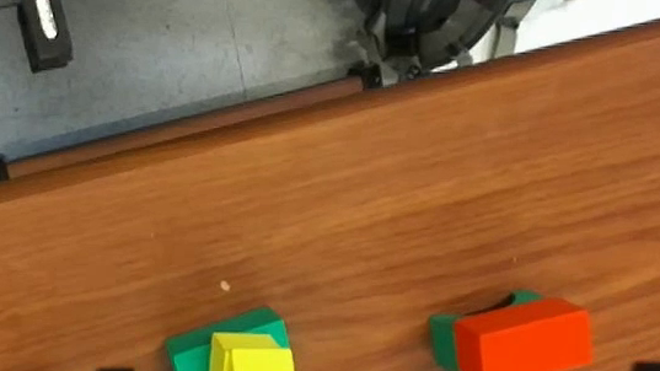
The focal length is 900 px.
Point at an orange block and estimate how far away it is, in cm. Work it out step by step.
Pixel: (530, 342)
Opposite edges: (458, 356), (588, 327)
Span in the image = sqrt((588 - 458)^2 + (356 - 327)^2) = 133 px
True span: about 7.0 cm
Depth = focal length * true span / span in the image = 900 * 7.0 / 133 = 47.4 cm
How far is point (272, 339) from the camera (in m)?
0.454
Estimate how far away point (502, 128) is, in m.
0.506
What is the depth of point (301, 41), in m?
1.264
